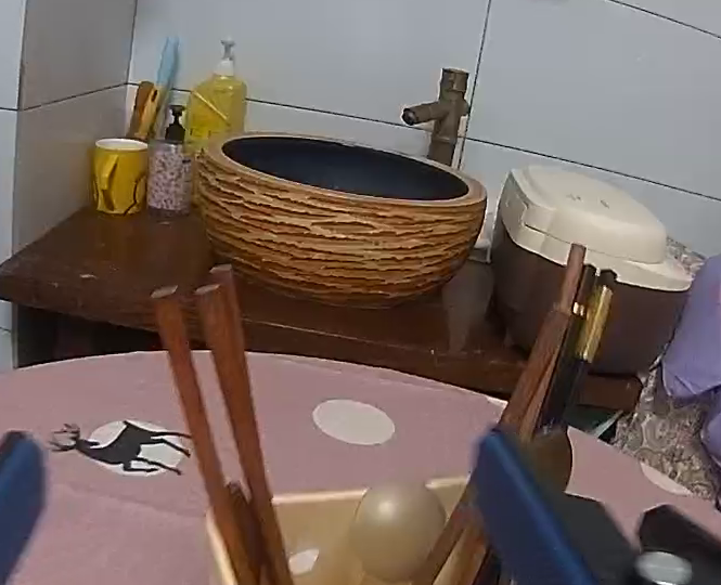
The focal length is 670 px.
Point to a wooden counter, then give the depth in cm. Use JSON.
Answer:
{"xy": [107, 269], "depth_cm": 77.9}

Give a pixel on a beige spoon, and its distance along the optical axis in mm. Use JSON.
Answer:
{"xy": [400, 534], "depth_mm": 242}

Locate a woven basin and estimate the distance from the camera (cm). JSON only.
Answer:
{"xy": [346, 215], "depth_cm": 72.1}

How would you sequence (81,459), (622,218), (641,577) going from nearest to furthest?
(641,577) < (81,459) < (622,218)

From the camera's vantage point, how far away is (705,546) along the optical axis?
15.1cm

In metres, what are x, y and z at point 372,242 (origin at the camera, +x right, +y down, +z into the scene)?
(0.014, -0.056, 0.740)

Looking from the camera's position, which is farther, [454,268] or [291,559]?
[454,268]

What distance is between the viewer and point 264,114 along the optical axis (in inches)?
43.64

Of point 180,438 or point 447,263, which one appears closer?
point 180,438

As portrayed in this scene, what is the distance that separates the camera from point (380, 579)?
24.9 centimetres

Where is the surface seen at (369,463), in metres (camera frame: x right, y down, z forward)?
(0.009, 0.139, 0.530)

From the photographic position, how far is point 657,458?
793 millimetres

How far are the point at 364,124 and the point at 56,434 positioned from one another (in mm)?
805

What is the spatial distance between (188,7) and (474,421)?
84.0cm

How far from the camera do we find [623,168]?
115.7 cm

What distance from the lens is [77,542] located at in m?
0.372

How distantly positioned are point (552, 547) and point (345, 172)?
0.967 metres

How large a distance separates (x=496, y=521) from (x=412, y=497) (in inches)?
5.61

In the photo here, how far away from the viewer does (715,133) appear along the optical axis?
1.131m

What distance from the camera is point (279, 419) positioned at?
0.561 m

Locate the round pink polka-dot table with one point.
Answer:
(42,507)
